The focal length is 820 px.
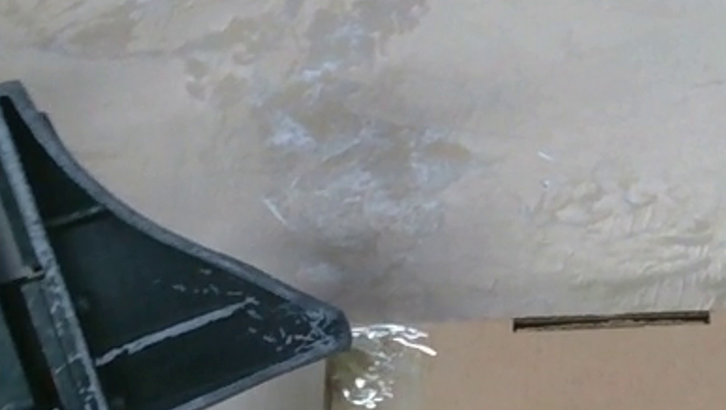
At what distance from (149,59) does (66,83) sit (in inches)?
2.01

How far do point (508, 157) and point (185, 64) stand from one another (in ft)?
0.584

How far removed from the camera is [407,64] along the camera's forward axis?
0.384 m

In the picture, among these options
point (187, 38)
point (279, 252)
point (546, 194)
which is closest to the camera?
point (546, 194)

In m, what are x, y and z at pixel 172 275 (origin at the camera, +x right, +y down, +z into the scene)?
(-0.055, 0.021, 0.237)

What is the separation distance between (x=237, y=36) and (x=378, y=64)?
8.0 cm

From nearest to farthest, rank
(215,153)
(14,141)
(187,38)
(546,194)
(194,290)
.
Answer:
(14,141) → (194,290) → (546,194) → (215,153) → (187,38)

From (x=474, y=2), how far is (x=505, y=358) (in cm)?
19.0

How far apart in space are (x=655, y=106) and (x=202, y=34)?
0.227m

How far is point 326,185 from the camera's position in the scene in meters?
0.374

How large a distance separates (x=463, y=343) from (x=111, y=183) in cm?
22.6

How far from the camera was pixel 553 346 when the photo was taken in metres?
0.253

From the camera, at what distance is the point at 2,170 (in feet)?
0.708

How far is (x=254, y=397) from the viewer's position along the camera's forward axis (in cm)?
34.6

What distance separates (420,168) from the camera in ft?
1.187

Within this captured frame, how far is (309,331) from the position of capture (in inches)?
9.84

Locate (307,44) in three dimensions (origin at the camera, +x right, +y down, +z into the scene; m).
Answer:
(-0.027, -0.077, 0.406)

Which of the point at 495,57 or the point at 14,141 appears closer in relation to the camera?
the point at 14,141

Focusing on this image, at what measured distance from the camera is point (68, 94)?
446mm

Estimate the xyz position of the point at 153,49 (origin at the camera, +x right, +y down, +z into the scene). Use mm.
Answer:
(-109, -80, 438)

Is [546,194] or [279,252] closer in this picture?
[546,194]

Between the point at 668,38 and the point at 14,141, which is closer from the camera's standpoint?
the point at 14,141

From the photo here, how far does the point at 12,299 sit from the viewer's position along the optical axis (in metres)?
0.218
